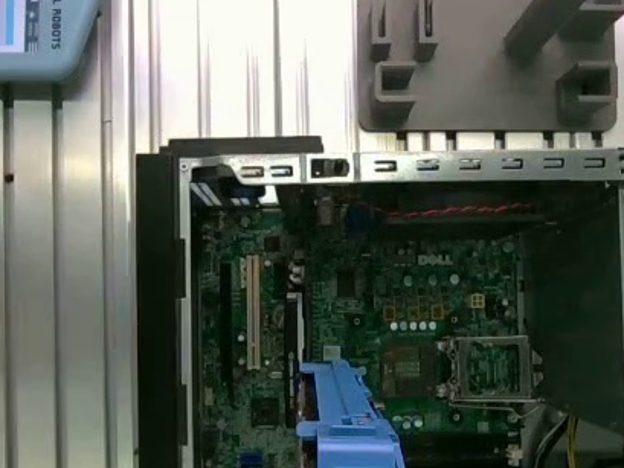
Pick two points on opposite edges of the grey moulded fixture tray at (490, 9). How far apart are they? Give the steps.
True size ≈ 19.9 cm
Opposite edges: (357, 20), (615, 20)
Size in pixels = 615 - 357 = 258 px
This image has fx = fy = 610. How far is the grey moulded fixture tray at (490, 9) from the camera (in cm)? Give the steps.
Distance = focal length × true size / size in pixels = 610 × 19.9 / 258 = 47.1 cm
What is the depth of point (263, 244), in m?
0.467
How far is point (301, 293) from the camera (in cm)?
40.9
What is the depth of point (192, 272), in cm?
33.0
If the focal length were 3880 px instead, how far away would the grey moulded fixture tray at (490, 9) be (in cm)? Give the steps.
Distance = focal length × true size / size in pixels = 3880 × 19.9 / 258 = 299.3 cm
